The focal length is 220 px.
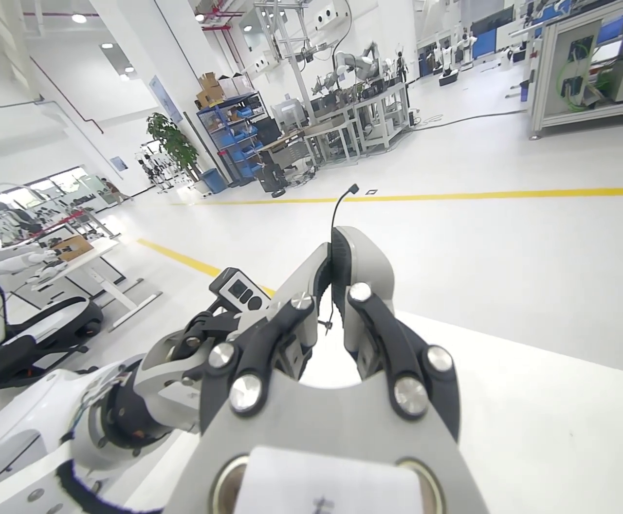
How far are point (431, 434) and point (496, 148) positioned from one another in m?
3.160

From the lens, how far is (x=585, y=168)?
164.4 centimetres

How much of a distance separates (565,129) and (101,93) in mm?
9043

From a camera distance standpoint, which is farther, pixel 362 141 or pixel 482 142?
pixel 362 141

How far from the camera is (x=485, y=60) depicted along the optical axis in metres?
5.162

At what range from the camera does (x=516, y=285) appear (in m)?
1.123

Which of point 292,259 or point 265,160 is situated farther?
point 265,160

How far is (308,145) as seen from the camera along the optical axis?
13.490 ft

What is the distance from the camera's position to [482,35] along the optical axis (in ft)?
15.934

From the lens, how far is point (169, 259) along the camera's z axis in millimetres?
3052

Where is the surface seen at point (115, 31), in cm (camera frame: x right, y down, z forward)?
(-410.5, -398.4, 409.4)

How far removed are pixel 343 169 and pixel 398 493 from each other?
383.1cm

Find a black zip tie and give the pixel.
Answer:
[353, 189]

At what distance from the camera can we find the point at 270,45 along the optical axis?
11.683 ft

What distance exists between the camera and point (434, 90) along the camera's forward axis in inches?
214.31

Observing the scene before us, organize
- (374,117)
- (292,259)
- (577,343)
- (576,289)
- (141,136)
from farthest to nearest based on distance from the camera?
(141,136) → (374,117) → (292,259) → (576,289) → (577,343)

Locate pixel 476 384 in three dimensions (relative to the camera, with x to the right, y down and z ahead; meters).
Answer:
(0.215, 0.212, 0.318)

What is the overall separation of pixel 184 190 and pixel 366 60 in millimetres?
5869
